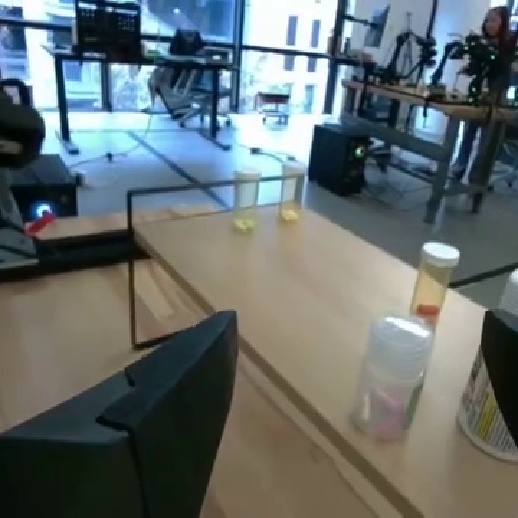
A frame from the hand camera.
(1) If the arm reached for the image centre instead of the white bottle at (x=396, y=359), which way would it need to shift to reach the white bottle at (x=396, y=359), right or left?
1) left
2) right
Solution: 2) right
(2) A person stands in front of the camera, facing it. Which of their hands, right or left, is nearer to the white bottle at (x=396, y=359)?
1) right
2) left
Solution: 2) left
